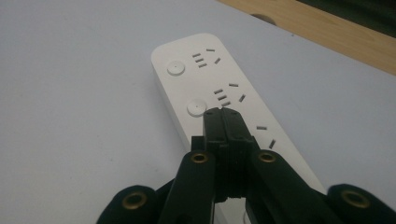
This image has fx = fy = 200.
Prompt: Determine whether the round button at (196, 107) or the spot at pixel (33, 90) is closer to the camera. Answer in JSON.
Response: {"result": "round button at (196, 107)"}

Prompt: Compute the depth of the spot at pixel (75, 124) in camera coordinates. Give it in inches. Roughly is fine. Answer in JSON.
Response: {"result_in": 7}

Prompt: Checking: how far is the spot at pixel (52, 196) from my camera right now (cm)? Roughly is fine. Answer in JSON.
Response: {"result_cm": 15}

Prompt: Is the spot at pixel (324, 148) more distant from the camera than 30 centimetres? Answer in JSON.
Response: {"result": false}

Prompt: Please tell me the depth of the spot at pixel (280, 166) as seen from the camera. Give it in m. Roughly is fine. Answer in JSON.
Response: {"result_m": 0.07}

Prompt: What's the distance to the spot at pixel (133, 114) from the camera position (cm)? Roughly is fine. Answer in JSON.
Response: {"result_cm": 18}

